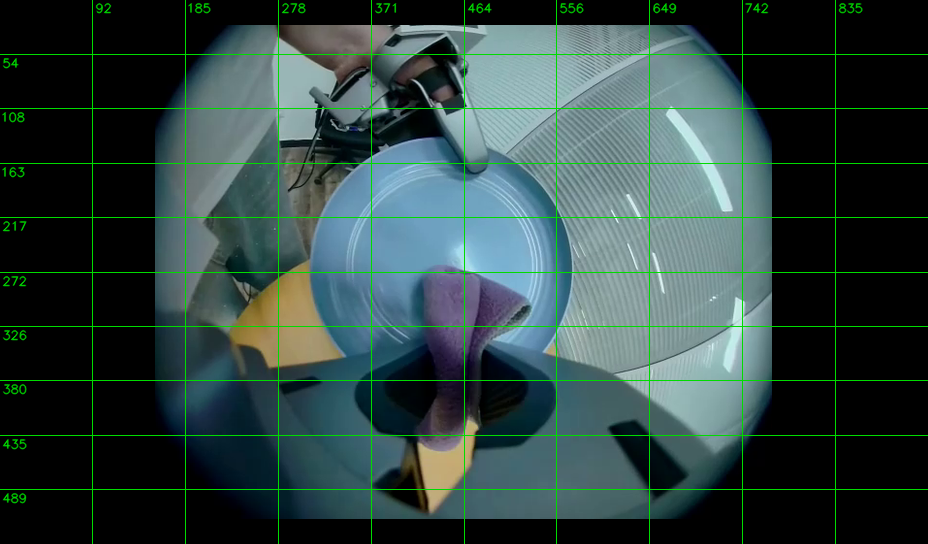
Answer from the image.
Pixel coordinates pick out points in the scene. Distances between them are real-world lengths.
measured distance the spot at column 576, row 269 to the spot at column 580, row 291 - 3.6 inches
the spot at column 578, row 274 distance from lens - 18.8 inches
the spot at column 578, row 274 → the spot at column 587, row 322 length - 8.1 inches
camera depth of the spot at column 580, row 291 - 19.1 inches
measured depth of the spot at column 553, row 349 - 21.5 inches
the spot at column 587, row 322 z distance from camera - 18.9 inches
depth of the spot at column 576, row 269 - 18.9 inches
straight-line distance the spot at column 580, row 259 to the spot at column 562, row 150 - 16.9 inches
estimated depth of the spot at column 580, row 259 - 18.3 inches
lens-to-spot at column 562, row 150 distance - 15.5 inches
